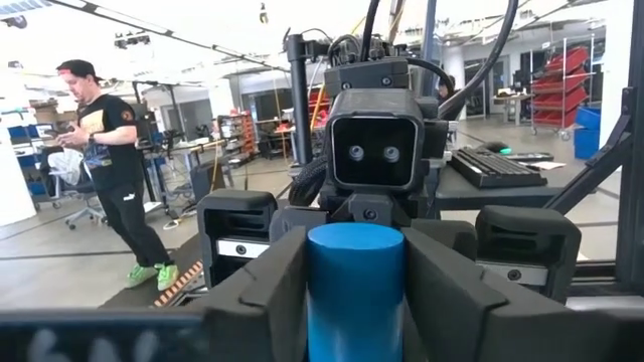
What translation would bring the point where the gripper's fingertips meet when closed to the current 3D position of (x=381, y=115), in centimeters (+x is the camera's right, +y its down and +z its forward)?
(1.7, -5.1, 4.4)

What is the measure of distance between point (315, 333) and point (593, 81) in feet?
18.707

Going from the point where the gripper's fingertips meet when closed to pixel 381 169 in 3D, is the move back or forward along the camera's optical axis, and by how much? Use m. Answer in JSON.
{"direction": "forward", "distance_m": 0.055}

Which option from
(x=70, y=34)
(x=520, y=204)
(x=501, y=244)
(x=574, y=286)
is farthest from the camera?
(x=70, y=34)

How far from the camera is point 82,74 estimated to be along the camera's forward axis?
6.847 feet

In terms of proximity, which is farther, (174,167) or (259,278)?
(174,167)

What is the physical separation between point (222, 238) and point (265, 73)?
531.7 centimetres

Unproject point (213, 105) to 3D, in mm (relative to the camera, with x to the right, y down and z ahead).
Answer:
(-1711, -1218, 5008)

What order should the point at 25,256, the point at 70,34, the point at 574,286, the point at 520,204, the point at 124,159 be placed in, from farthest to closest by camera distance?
the point at 70,34 > the point at 25,256 > the point at 124,159 > the point at 520,204 > the point at 574,286

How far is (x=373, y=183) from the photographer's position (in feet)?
0.548

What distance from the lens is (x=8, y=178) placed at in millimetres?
4149

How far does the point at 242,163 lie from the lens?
5.323 metres

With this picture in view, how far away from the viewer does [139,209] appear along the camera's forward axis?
90.65 inches

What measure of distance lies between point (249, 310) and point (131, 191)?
2533 millimetres

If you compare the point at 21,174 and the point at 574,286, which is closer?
the point at 574,286

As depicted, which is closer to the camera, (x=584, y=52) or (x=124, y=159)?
(x=124, y=159)

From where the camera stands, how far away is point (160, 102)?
4.818 metres

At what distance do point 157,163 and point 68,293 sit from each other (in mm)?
2152

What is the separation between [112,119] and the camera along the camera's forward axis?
202.5 centimetres

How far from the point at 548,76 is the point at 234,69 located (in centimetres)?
455.8

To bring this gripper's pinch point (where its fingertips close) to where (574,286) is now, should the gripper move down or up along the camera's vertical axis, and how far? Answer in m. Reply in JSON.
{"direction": "down", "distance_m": 0.130}

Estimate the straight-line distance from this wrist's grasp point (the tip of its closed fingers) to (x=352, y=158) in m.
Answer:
0.064

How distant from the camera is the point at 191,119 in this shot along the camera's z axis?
196.34 inches

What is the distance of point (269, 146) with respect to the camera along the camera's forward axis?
537.2 centimetres

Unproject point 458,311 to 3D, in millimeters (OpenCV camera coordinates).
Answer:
(28, 27, 68)

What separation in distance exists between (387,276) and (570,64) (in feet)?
18.663

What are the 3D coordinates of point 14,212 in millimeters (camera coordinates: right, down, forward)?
(-4038, 373, 4197)
